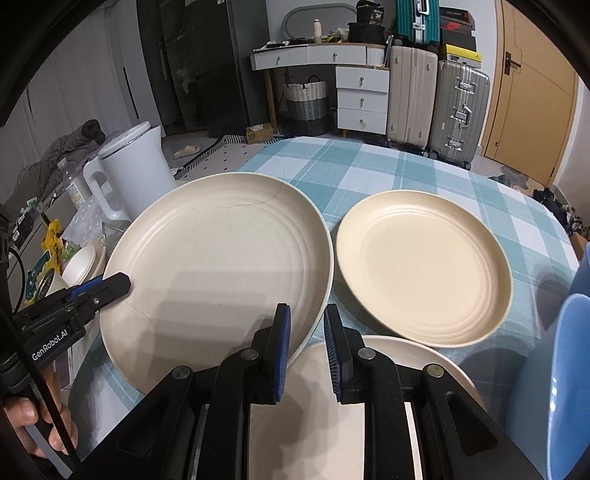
In the real scene, pixel 201,143 and pixel 273,98 are separated by 86 centimetres, point to point.
The z-distance from the camera to pixel 300,203 is 18 centimetres.
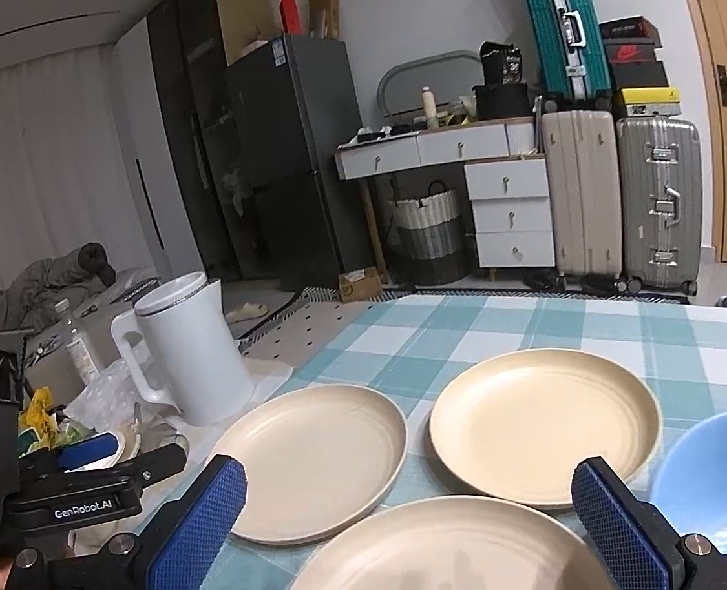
In the real scene, pixel 284,230 and pixel 224,38 are separated by 147 centimetres, point to point.
The z-distance from the camera to pixel 395,117 is 233 centimetres.
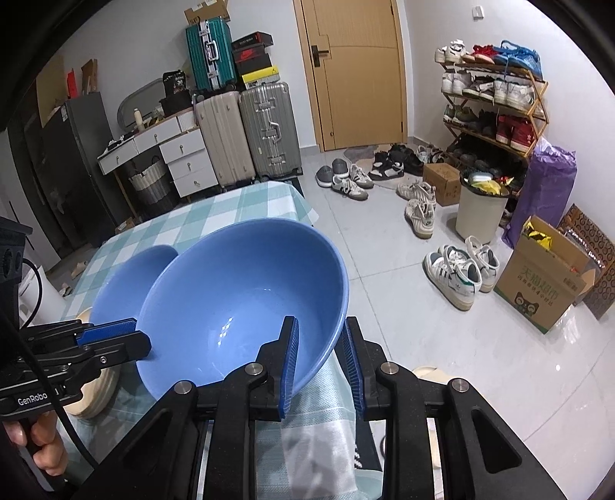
In the real scene, pixel 260,296 and pixel 245,129 are separated by 179 centimetres, point to point.
The z-distance from the camera to pixel 509,221 is 105 centimetres.
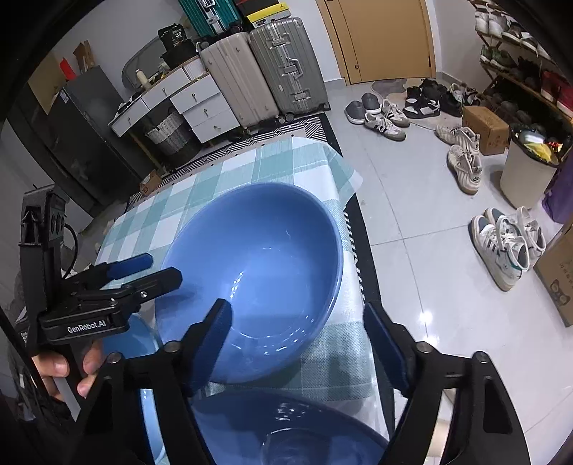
In the real scene, pixel 324,88 and pixel 337,212 are separated by 150 centimetres, point to point.
The z-distance from the camera to pixel 179,130 is 156 centimetres.
